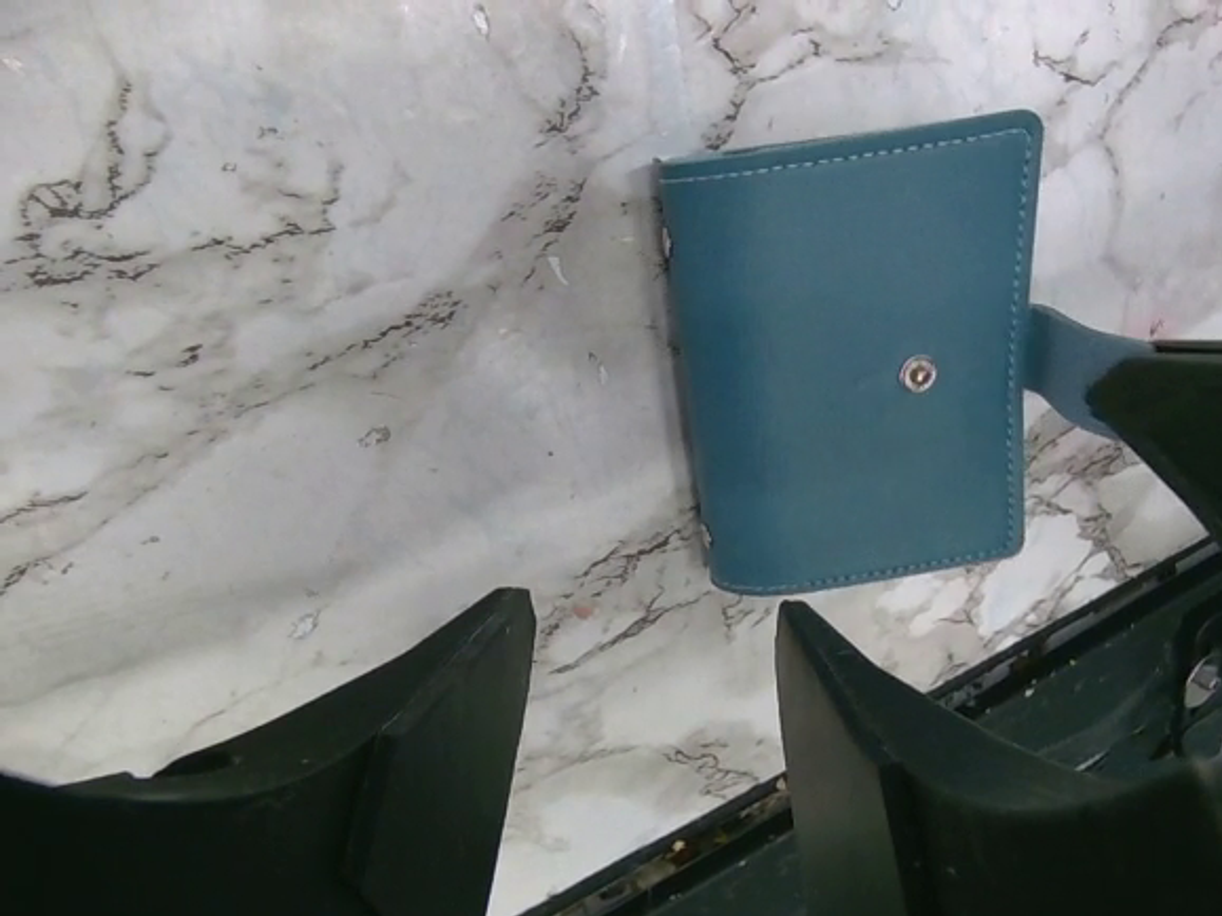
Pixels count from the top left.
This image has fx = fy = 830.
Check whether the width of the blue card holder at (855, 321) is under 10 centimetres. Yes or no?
Yes

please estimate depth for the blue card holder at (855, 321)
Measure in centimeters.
Approximately 17.8 centimetres

